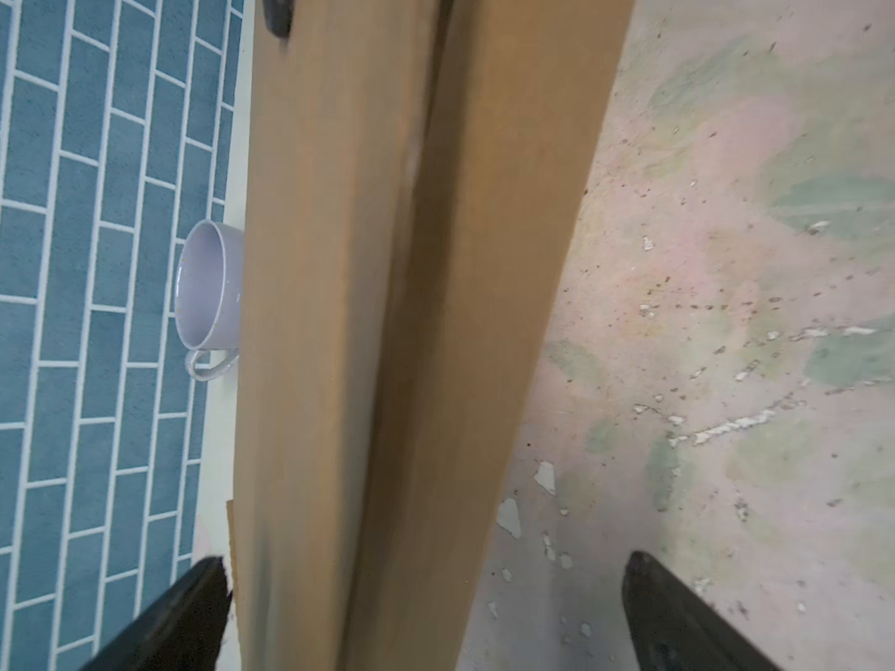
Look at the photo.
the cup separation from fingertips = 0.43 metres
